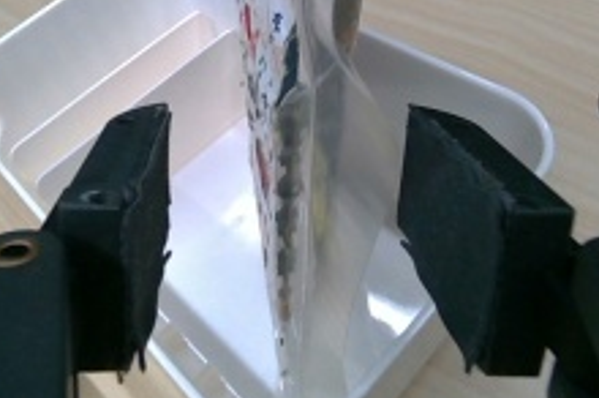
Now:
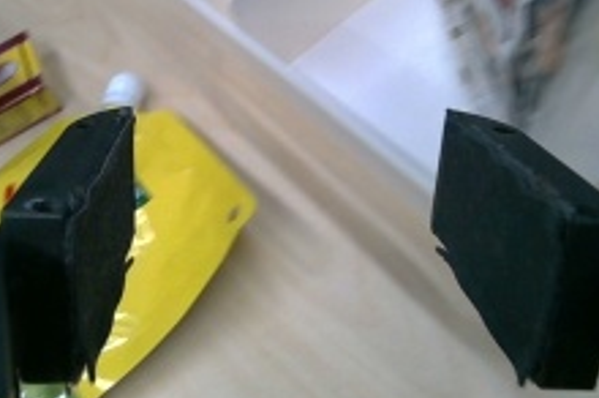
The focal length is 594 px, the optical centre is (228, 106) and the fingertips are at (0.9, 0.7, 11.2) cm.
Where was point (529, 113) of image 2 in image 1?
[293, 323]
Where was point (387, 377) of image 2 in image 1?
out of view
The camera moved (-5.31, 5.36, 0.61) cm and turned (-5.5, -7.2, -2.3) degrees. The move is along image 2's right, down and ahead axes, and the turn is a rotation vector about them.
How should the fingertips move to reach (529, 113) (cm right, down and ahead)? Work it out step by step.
Same point in image 1: (293, 323)
Lens distortion: small
Without the rotation = (293, 323) rotated by (5.5, 7.2, 2.3) degrees = (359, 268)
Shift in x = 359 − 529 = -170 px
Pixels from centre = 359 − 228 = 131 px
Depth = (focal length × move right − pixels from centre × move ahead) / shift = (594 × (-5.31) − 131 × 0.61) / (-170) = (-3154.14 − 79.91) / (-170) = -3234.05 / (-170) = 19.0 cm
Right of the camera = (x − centre x) × depth / focal length = (529 − 228) × 19.0 / 594 = 9.6 cm
Down from the camera = (y − centre y) × depth / focal length = (113 − 106) × 19.0 / 594 = 0.2 cm
Offset = (right, down, depth) − fingertips = (9.6, 0.2, 19.0) − (0.9, 0.7, 11.2) = (8.7, -0.5, 7.8) cm
Would closing now pinch that exact spot? no
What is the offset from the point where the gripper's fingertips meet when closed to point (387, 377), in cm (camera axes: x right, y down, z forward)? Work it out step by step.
Same point in image 1: out of view, so can't triangulate
Estimated depth ≈ 21.2 cm
Right of the camera = (x − centre x) × depth / focal length = (387 − 228) × 21.2 / 594 = 5.7 cm
Down from the camera = (y − centre y) × depth / focal length = (377 − 106) × 21.2 / 594 = 9.7 cm
Offset = (right, down, depth) − fingertips = (5.7, 9.7, 21.2) − (0.9, 0.7, 11.2) = (4.8, 9.0, 10.0) cm
Would closing now pinch that exact spot? no
